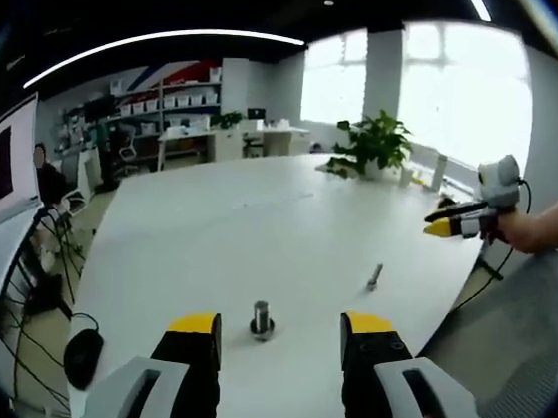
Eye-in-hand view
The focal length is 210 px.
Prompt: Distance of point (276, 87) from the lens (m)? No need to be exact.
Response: Roughly 5.03m.

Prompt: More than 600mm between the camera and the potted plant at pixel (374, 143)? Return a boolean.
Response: True

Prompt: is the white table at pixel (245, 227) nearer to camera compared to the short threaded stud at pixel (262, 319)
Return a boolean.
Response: False

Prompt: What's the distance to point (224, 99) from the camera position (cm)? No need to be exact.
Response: Roughly 491cm.

